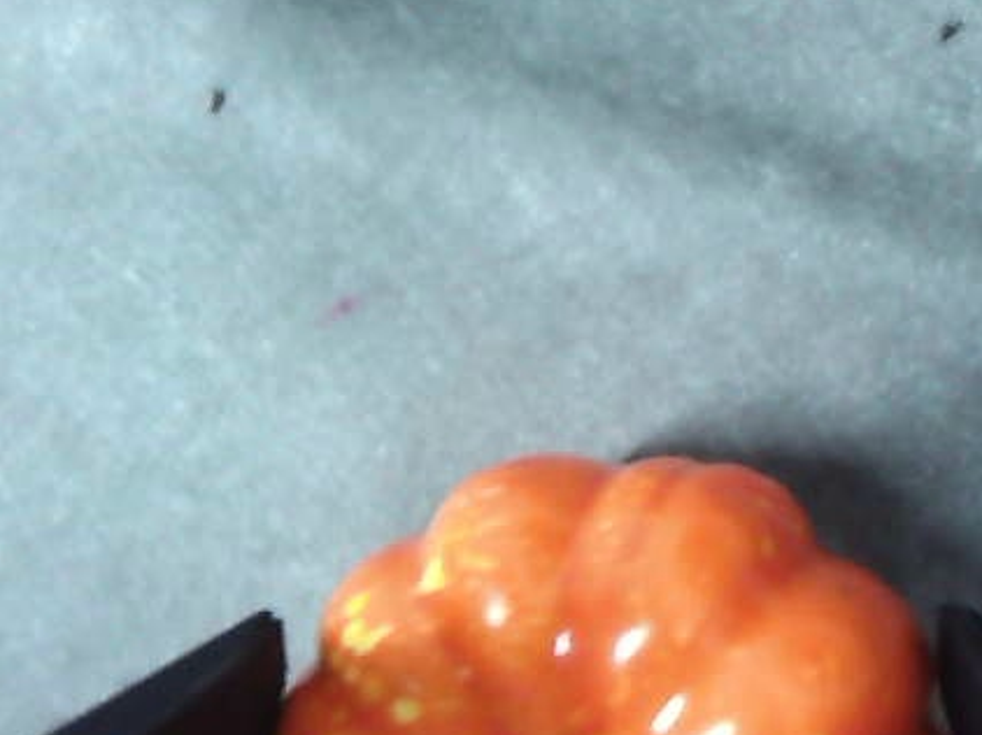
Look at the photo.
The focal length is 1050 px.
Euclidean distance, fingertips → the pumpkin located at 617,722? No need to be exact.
3 centimeters
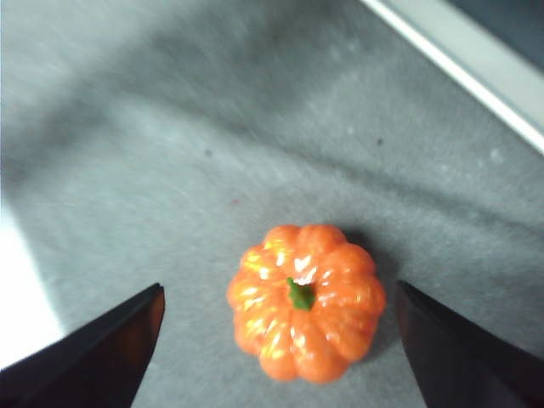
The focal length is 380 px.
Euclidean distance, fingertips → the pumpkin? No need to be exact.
5 centimeters
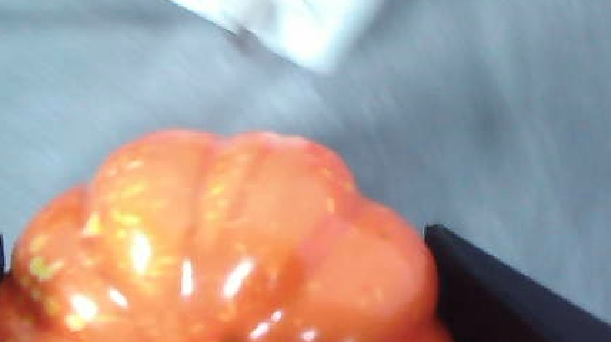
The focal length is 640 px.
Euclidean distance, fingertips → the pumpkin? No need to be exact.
4 centimeters
